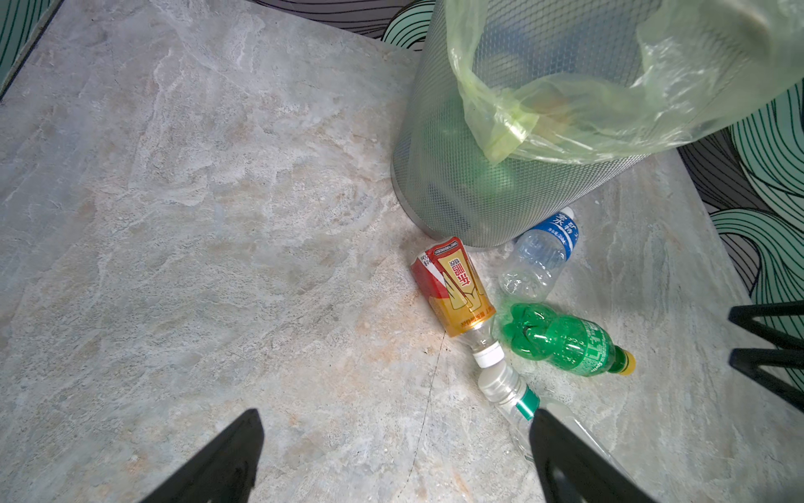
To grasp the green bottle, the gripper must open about 57 mm.
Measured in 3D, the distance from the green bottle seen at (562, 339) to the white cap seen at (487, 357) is 90 mm.
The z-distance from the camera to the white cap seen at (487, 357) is 294 mm.
